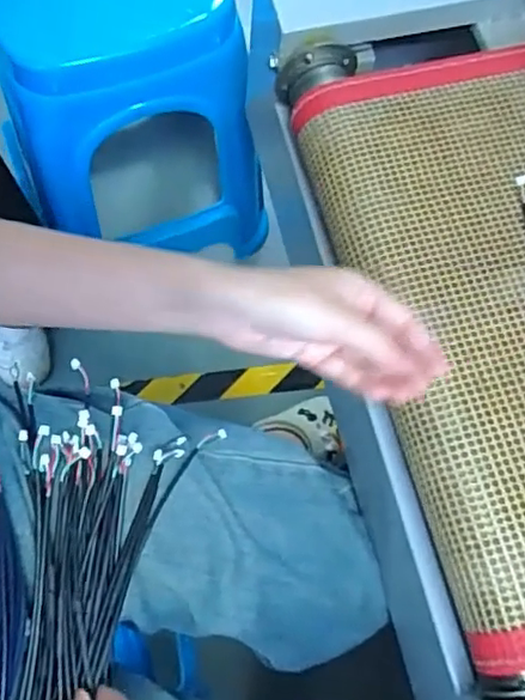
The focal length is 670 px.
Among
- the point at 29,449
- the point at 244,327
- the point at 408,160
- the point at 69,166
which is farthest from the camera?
the point at 69,166

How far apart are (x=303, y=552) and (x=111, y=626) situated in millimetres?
151

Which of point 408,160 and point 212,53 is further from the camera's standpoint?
point 212,53

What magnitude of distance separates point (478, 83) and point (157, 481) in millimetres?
368

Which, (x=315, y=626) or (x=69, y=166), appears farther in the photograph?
(x=69, y=166)

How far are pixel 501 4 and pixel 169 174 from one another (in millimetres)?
668

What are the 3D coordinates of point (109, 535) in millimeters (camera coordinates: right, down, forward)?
(-103, 122, 444)

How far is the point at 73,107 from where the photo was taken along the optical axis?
704mm

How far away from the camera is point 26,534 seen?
41.8 cm

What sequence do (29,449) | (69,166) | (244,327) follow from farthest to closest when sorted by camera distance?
(69,166), (29,449), (244,327)

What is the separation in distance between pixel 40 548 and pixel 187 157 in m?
0.786

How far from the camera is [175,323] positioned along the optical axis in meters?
0.367

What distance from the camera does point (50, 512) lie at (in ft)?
1.407

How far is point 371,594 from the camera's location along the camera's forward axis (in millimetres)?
532

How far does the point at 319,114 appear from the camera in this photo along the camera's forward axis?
478mm

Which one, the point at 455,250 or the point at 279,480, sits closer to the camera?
the point at 455,250

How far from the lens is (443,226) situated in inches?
18.60

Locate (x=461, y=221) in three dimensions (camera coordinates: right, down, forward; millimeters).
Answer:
(134, -90, 471)

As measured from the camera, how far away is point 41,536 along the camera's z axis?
0.423 m

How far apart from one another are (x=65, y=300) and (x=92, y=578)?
0.630 feet

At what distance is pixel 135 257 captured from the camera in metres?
0.358

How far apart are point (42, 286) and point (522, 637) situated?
1.041 ft

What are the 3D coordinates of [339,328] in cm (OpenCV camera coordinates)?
(3.9, -1.3, 36.2)
